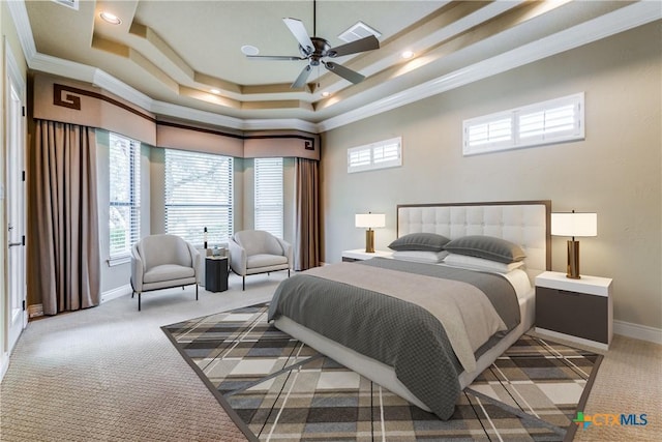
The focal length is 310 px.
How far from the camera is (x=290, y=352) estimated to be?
266 cm

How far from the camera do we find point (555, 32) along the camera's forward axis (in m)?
3.12

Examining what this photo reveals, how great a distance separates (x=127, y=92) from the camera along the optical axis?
14.4 ft

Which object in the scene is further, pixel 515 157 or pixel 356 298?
pixel 515 157

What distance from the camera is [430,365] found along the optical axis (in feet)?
5.97

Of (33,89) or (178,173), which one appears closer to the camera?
(33,89)

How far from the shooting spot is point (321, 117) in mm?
5957

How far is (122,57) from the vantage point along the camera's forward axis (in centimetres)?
356

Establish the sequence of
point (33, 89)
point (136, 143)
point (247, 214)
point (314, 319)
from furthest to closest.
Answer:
point (247, 214)
point (136, 143)
point (33, 89)
point (314, 319)

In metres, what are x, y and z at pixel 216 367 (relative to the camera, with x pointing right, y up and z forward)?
(-0.90, -1.15, 2.40)

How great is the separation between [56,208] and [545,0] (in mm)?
5648

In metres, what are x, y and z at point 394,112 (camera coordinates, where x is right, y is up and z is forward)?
(1.03, 1.76, 4.96)

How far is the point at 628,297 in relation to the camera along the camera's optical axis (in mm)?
2922

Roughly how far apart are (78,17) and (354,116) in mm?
3895

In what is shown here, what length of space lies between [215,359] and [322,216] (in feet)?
13.7

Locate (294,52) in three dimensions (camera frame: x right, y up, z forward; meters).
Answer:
(-0.48, 2.22, 4.02)

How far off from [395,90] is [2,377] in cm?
516

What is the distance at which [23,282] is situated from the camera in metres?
3.25

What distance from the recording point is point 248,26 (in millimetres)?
3451

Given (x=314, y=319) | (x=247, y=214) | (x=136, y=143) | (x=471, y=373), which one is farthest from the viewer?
(x=247, y=214)

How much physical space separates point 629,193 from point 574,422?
233 centimetres

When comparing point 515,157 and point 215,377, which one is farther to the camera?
point 515,157

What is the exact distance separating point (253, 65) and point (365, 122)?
6.85 ft
